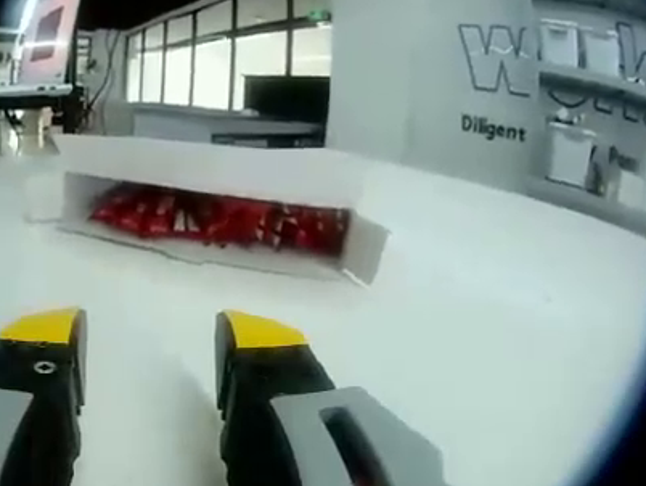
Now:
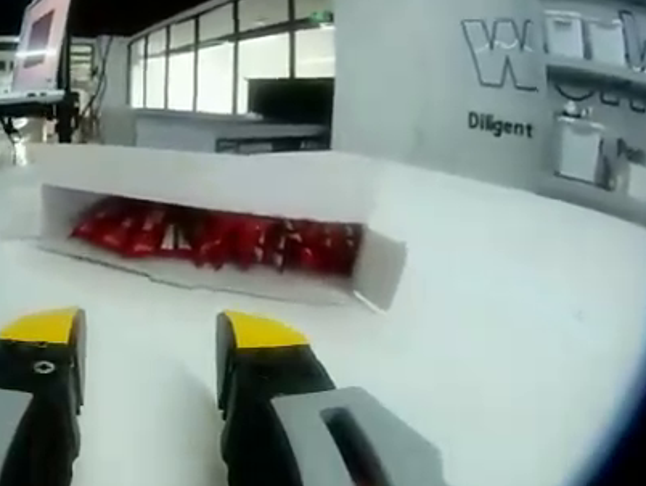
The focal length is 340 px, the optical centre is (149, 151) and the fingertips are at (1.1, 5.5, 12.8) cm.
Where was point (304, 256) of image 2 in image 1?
[299, 237]
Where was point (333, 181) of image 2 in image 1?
[329, 173]
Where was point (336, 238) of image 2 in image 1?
[327, 222]
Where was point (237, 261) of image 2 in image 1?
[239, 241]
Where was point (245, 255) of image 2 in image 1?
[247, 235]
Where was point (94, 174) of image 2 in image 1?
[110, 162]
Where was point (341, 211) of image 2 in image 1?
[332, 198]
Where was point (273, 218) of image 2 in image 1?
[272, 202]
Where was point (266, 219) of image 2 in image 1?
[265, 204]
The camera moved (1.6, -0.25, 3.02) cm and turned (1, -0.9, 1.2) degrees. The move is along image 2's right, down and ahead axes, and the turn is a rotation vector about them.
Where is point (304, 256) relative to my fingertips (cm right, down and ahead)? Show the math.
Same point in image 1: (299, 237)
Lens distortion: too large to triangulate
Depth ≈ 21.0 cm
Right of the camera ≈ 10.8 cm
Down from the camera ≈ 7.3 cm
Offset = (right, down, depth) − fingertips = (10.8, 7.3, 21.0) − (1.1, 5.5, 12.8) = (9.7, 1.8, 8.2) cm
Between the fingers? no
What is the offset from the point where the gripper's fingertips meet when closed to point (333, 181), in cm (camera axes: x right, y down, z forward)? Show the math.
Same point in image 1: (329, 173)
Lens distortion: too large to triangulate
Depth ≈ 17.9 cm
Right of the camera ≈ 10.9 cm
Down from the camera ≈ 1.7 cm
Offset = (right, down, depth) − fingertips = (10.9, 1.7, 17.9) − (1.1, 5.5, 12.8) = (9.8, -3.8, 5.1) cm
Between the fingers? no
